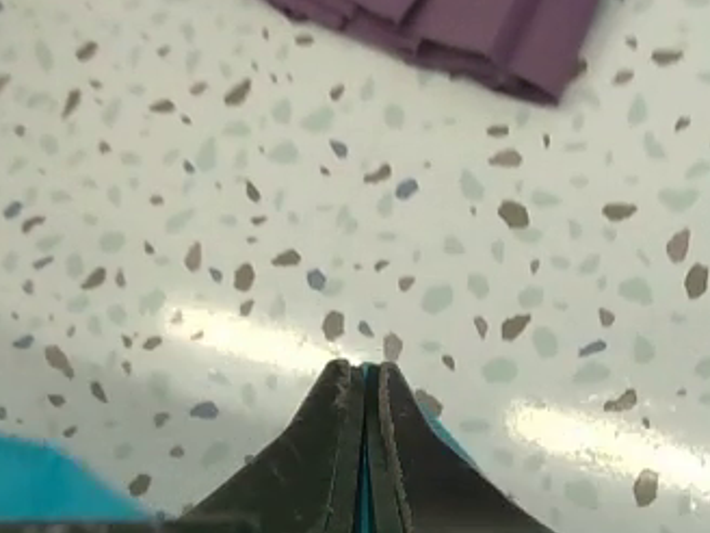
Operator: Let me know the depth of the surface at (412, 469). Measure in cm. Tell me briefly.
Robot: 9.4 cm or so.
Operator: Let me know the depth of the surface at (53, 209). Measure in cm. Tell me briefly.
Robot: Close to 61.5 cm.
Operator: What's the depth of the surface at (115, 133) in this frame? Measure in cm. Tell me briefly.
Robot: Estimated at 62.3 cm.
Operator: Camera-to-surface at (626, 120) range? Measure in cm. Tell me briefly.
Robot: Depth: 52.0 cm.
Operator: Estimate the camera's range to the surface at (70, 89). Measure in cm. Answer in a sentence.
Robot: I'd estimate 64.8 cm.
